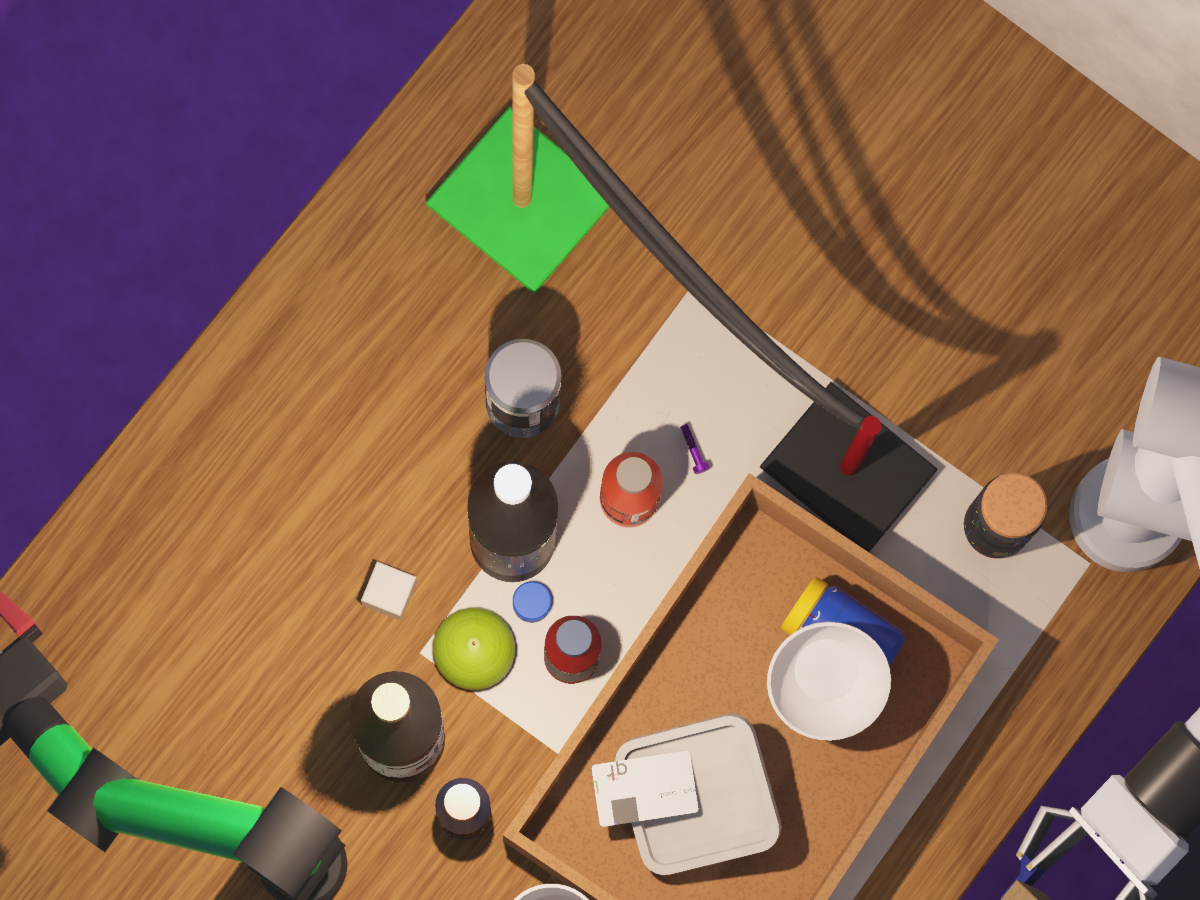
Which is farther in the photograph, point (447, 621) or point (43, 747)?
point (447, 621)

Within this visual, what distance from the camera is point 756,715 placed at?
3124mm

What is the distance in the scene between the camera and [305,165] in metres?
4.170

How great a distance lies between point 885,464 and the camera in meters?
3.155

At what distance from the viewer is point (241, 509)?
3.149 metres

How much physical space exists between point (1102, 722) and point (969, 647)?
99.0cm

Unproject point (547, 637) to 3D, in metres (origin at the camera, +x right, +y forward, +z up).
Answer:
(-0.045, 3.038, -0.161)

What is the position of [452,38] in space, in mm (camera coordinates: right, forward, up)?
(-134, 3231, 375)

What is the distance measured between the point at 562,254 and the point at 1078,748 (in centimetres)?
118.1

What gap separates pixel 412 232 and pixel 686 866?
2.039 feet

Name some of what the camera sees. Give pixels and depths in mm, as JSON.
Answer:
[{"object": "tray", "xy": [721, 795], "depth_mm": 3061}, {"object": "bottle", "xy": [463, 808], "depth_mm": 2983}]

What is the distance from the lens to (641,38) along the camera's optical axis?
323.5 cm

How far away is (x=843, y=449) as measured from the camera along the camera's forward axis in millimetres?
3156

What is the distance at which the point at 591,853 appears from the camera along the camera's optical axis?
309.9 centimetres

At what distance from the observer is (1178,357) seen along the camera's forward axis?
3.194 m

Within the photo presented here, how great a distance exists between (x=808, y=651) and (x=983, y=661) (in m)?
0.151
